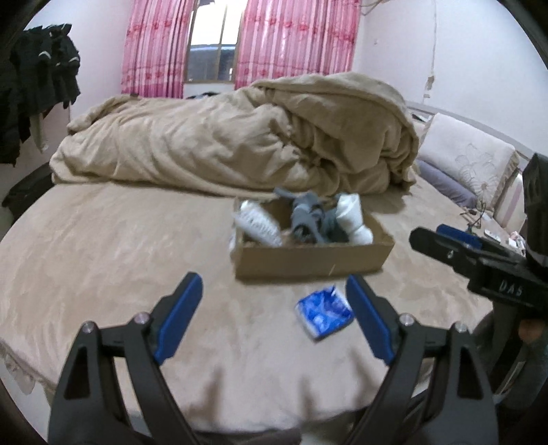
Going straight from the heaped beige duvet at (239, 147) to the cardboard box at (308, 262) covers 11.6 inches.
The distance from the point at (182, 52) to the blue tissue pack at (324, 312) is 117.6 inches.
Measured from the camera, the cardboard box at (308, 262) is 11.2 inches away.
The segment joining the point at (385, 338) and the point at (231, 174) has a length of 17.9 inches.
